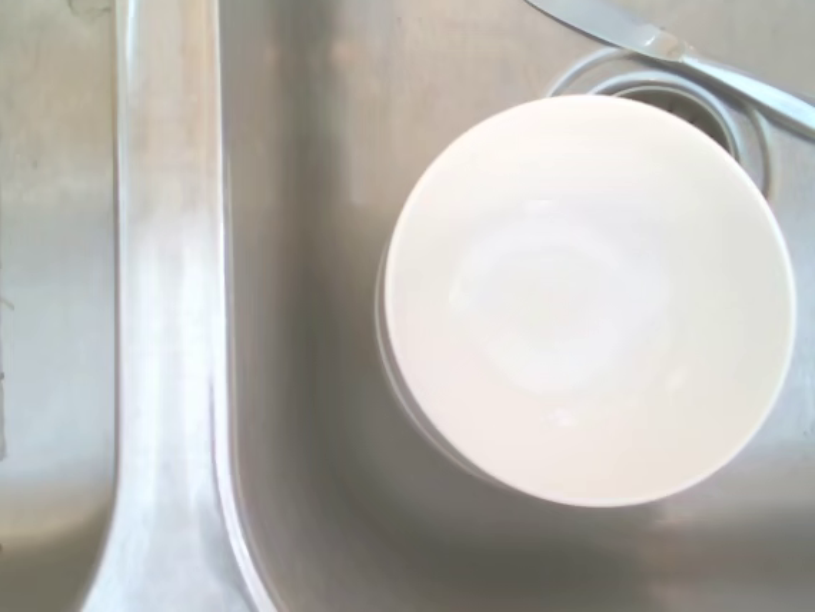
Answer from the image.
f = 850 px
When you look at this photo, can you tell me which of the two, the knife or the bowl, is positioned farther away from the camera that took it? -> The knife
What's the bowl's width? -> 155 millimetres
